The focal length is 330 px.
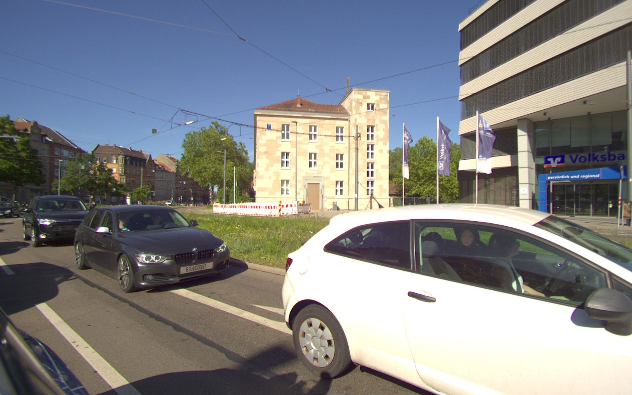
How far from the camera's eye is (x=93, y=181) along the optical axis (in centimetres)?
7112

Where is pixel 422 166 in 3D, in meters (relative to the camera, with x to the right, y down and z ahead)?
(21.88, -5.81, 64.50)

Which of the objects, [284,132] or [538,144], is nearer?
[538,144]

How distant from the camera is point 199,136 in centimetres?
6819

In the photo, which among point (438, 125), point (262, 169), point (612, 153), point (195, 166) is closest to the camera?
point (438, 125)

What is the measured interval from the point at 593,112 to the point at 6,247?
37103mm

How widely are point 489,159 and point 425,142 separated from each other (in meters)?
50.7

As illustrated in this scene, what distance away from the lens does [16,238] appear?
1369 centimetres

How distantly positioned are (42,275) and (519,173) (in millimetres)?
35018

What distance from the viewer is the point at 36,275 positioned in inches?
264

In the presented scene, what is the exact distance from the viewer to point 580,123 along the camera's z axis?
2751 cm

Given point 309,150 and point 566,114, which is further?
point 309,150

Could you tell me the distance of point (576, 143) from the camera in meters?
27.6

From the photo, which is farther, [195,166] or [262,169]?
[195,166]

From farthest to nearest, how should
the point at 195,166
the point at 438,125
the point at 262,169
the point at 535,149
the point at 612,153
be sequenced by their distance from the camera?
1. the point at 195,166
2. the point at 262,169
3. the point at 535,149
4. the point at 612,153
5. the point at 438,125

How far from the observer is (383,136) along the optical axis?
43.0 m

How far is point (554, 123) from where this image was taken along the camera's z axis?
28.8 metres

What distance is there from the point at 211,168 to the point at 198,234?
58.9m

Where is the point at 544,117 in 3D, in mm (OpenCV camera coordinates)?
(19721, -6517, 27763)

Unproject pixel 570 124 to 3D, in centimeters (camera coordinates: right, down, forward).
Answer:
(2212, -596, 2800)

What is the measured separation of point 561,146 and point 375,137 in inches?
770

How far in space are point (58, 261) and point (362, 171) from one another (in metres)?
36.7

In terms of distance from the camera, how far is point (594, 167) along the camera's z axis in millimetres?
29785
